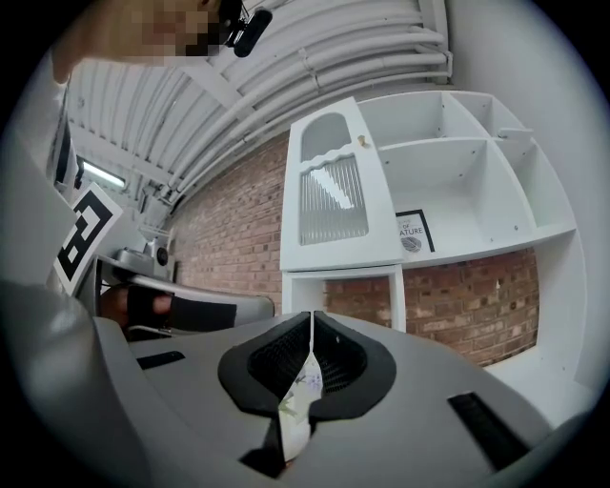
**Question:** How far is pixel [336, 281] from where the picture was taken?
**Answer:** ~24.3 inches.

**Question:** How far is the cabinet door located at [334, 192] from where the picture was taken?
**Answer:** ~14.6 inches.

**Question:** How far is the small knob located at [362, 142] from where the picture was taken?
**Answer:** ~13.4 inches.

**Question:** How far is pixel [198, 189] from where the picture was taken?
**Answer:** ~72.7 inches.

